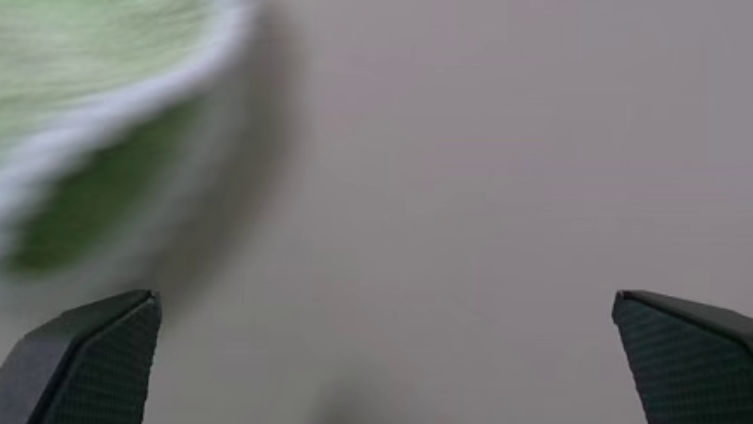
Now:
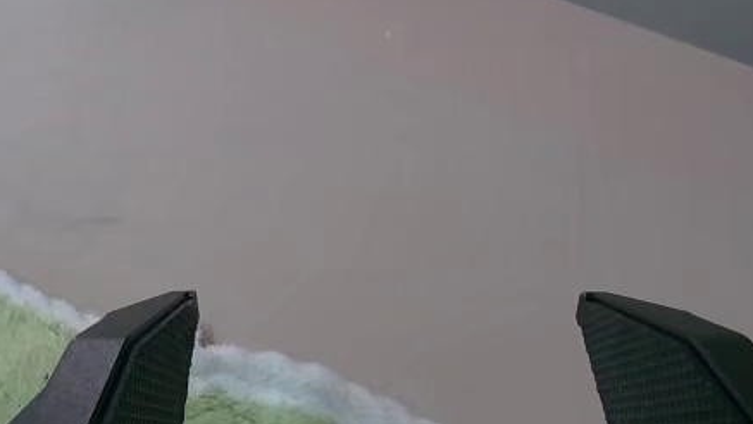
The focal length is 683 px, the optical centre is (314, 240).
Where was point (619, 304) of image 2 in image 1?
on the gripper
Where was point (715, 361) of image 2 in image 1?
on the gripper
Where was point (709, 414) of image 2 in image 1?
on the gripper
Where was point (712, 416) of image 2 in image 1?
on the gripper
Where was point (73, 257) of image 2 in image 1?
out of view
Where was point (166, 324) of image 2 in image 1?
on the gripper
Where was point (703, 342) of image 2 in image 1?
on the gripper
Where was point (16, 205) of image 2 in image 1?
out of view
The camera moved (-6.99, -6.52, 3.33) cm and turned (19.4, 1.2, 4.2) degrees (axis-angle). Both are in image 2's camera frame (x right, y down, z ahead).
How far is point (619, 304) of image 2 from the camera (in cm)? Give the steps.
In image 1: it moves with the camera, so can't triangulate
Depth by eye ≈ 9.2 cm
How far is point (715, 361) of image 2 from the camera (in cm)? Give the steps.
In image 1: it moves with the camera, so can't triangulate
Depth by eye ≈ 7.2 cm
